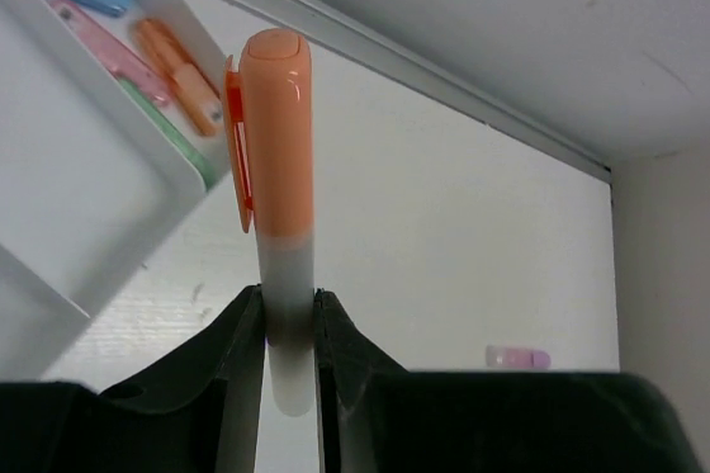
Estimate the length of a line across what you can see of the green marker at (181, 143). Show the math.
Real span ≈ 8.1 cm
Endpoints: (130, 81), (215, 184)
Apparent span = √((215 - 130)² + (184 - 81)²) = 134 px
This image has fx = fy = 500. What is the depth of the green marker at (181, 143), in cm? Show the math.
Depth = focal length × real span / apparent span = 500 × 8.1 / 134 = 30.2 cm
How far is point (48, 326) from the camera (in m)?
0.272
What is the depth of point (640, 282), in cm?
86.7
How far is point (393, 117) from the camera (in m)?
0.486
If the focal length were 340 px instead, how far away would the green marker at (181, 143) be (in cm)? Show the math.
Depth = focal length × real span / apparent span = 340 × 8.1 / 134 = 20.6 cm
